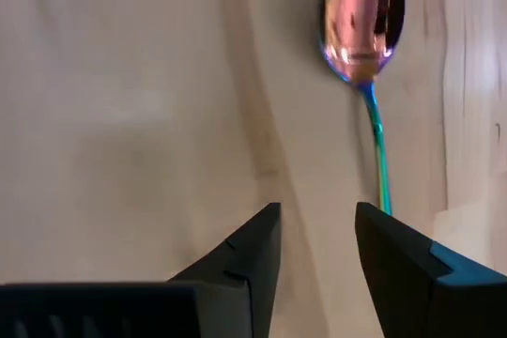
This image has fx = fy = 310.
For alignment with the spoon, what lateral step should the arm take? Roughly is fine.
About 17 millimeters to the right.
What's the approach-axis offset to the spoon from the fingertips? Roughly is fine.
58 millimeters along the approach axis.
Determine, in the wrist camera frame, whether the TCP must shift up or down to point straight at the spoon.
In the picture, up.
